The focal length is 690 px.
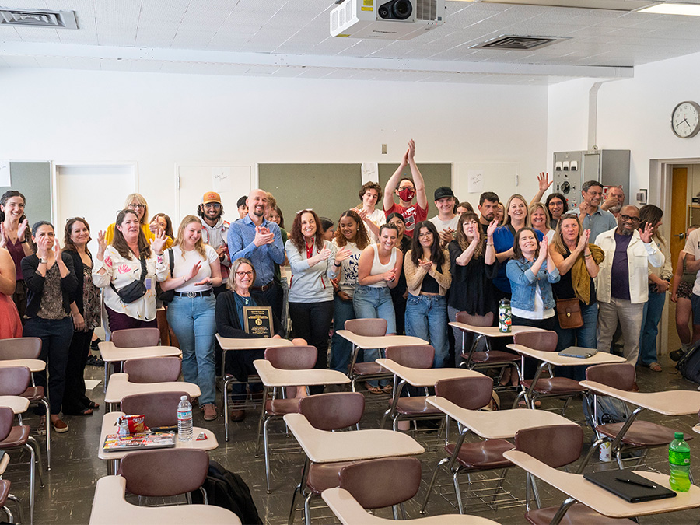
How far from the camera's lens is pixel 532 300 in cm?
587

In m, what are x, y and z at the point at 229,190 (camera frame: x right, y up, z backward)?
(-1.56, 0.92, -8.88)

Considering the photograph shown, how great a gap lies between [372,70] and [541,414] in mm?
5801

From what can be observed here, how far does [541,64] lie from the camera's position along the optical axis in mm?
8360

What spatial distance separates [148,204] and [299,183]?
6.42ft

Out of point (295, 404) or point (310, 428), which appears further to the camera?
point (295, 404)

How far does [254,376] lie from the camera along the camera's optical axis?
209 inches

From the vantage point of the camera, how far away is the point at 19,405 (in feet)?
12.0

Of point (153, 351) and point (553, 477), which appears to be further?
point (153, 351)

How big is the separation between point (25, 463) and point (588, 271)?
187 inches

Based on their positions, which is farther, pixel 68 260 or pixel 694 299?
pixel 694 299

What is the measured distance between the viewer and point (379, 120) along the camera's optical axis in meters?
9.38

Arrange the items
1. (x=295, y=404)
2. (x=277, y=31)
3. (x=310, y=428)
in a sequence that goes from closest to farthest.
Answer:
(x=310, y=428) < (x=295, y=404) < (x=277, y=31)

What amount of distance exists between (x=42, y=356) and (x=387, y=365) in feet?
8.85

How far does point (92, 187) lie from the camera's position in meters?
8.60

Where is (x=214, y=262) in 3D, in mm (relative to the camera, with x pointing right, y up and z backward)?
(-1144, 0, -5789)

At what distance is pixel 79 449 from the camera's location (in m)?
4.89

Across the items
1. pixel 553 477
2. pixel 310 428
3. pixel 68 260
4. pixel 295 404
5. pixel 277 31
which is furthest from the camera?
pixel 277 31

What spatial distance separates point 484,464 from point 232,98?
6530mm

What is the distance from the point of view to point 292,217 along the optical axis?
29.9 feet

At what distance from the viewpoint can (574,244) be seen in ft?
20.0

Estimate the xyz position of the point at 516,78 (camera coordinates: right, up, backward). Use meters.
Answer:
(2.24, 2.48, -9.31)

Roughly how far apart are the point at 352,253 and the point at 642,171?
4.15 m
